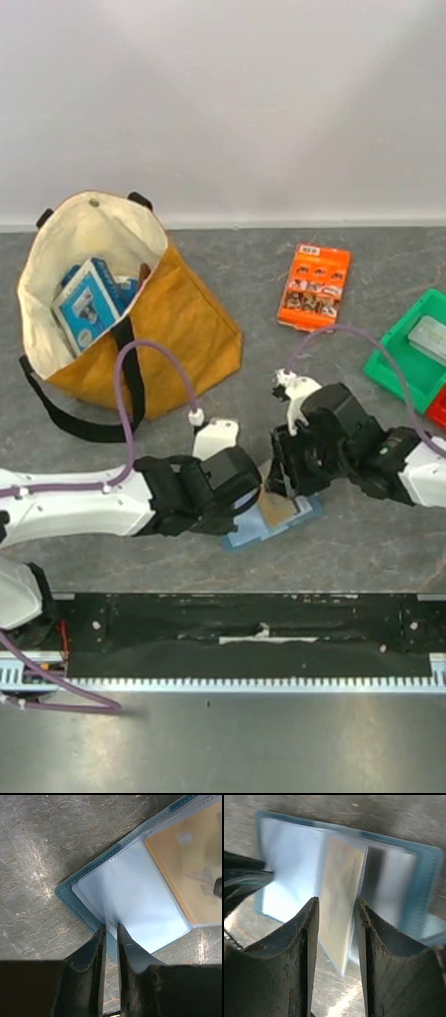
<question>Going 30 mm along the direction the fingers point: short of the upright tan card at (342, 892) still?</question>
<answer>no</answer>
<question>For the upright tan card at (342, 892), what's the left/right correction for the gripper, in mm? Leave out the unit. Use signs: + is right.</question>
<answer>4</answer>
